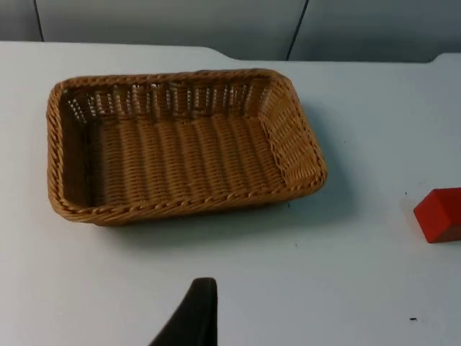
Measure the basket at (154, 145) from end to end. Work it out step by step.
Physical size ≈ 29.5 cm
Opposite edges: (48, 153), (316, 139)
Size in pixels = √((316 − 48)² + (153 − 139)²) = 268 px
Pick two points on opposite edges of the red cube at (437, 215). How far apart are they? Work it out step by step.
Physical size ≈ 6.4 cm
Opposite edges: (437, 189), (437, 241)
Size in pixels = 241 − 189 = 52 px
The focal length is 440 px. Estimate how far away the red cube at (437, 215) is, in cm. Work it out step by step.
Distance from the camera = focal length × physical size / size in pixels = 440 × 6.4 / 52 = 54.2 cm
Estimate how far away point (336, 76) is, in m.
0.703
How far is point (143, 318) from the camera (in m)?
0.435
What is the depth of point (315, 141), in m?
0.520
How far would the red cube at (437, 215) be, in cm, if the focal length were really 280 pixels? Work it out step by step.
Distance from the camera = focal length × physical size / size in pixels = 280 × 6.4 / 52 = 34.5 cm
